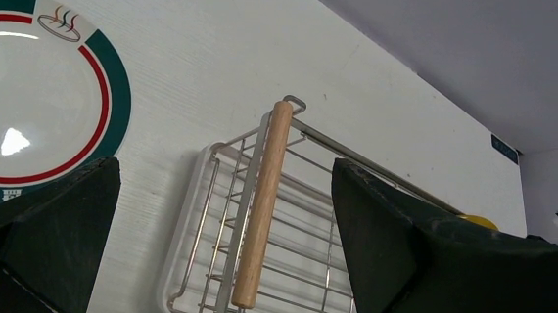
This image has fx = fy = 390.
[INFO] fingers to the wooden handle seen at column 255, row 246 forward along the gripper's axis (m): 0.010
[INFO] fingertips → the dish rack seen at column 256, row 270 (m): 0.114
[INFO] side shift to align with the white plate seen at column 32, row 95 (m): 0.185 to the left
[INFO] required lateral move for the wooden handle seen at column 255, row 246: right
[INFO] tool tip to the white plate seen at column 32, row 95 along axis (m): 0.160
